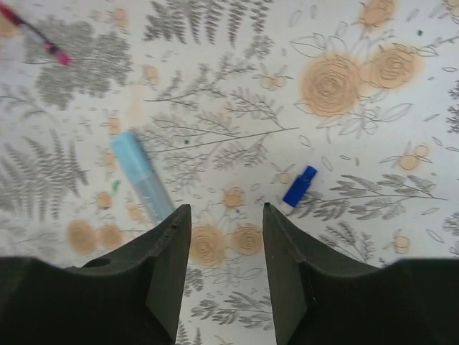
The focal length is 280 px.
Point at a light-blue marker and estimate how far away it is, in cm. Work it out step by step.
Location: (140, 172)
Edges: (131, 183), (154, 170)
Span in pixels = sqrt((154 - 131)^2 + (183 - 170)^2) = 26 px
Physical span: about 2.3 cm
Depth = focal length * physical span / span in pixels = 280 * 2.3 / 26 = 24.8 cm
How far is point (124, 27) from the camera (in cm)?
25.0
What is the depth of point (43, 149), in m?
0.302
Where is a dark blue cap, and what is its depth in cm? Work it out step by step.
Location: (300, 186)
Edges: (288, 204), (313, 167)
Span in pixels = sqrt((313 - 288)^2 + (204 - 167)^2) = 45 px
Physical span: about 3.4 cm
Depth = focal length * physical span / span in pixels = 280 * 3.4 / 45 = 21.2 cm
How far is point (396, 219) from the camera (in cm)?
20.7
